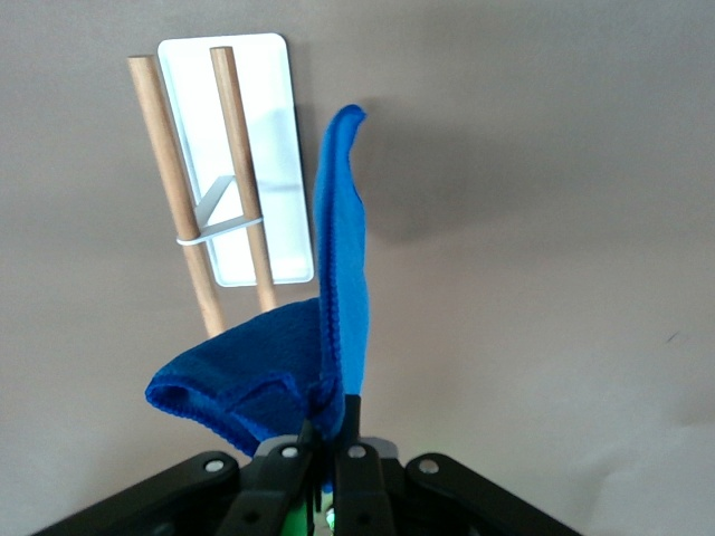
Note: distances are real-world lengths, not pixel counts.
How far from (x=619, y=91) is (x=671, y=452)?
0.583 meters

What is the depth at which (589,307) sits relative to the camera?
521 millimetres

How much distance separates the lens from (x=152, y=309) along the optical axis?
0.496 metres

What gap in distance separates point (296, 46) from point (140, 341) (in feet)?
1.242

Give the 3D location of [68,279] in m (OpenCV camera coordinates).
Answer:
(-0.321, 0.008, 0.472)

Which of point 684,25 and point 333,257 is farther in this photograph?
point 684,25

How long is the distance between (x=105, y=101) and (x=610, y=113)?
18.27 inches

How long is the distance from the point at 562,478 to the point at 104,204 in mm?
755

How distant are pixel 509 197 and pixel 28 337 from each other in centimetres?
57.3

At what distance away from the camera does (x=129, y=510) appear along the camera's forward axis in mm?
93

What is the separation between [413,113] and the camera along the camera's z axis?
1.308 feet

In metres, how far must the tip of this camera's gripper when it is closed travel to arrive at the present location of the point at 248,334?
0.069

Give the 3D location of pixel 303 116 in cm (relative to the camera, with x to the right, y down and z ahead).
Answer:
(-5.3, -14.4, 39.7)

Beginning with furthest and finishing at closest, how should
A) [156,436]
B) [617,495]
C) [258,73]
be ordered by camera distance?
[617,495] → [156,436] → [258,73]

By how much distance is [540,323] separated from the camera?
1.739 feet

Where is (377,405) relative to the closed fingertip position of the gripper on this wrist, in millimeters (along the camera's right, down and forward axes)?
(32, 120, 427)

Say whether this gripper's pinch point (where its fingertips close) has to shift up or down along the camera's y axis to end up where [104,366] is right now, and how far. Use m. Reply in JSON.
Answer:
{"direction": "down", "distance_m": 0.055}

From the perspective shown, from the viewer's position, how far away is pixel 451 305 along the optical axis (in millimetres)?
512

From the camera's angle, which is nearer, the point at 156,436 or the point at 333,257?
the point at 333,257

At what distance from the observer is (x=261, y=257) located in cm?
35.5

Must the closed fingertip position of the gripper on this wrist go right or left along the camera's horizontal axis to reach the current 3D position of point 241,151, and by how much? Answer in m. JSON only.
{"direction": "left", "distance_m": 0.073}

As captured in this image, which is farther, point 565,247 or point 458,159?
point 565,247

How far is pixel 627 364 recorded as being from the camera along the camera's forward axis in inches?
22.54

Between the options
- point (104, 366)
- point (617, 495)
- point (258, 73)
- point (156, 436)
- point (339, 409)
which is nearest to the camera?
point (339, 409)

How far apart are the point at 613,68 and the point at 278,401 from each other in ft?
1.343

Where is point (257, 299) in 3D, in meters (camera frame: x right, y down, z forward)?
(-0.118, 0.031, 0.495)

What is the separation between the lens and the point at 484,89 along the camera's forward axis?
1.283 ft
